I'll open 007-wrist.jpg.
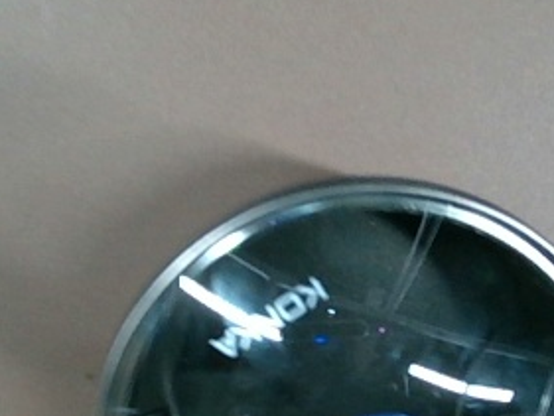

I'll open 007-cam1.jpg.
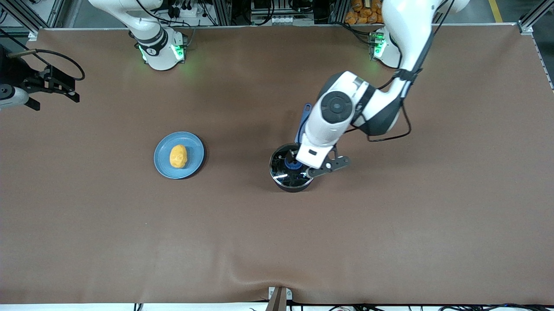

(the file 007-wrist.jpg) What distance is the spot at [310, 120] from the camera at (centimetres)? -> approx. 30.6 centimetres
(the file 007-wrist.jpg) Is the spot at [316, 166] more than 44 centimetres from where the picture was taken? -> no
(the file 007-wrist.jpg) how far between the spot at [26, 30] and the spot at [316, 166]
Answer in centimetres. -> approx. 12.1 centimetres
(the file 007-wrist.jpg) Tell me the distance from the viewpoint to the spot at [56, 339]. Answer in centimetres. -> approx. 31.4 centimetres
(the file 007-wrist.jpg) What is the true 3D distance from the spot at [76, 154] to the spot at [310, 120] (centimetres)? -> approx. 9.3 centimetres
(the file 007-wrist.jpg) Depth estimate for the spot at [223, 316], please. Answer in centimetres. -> approx. 23.4 centimetres
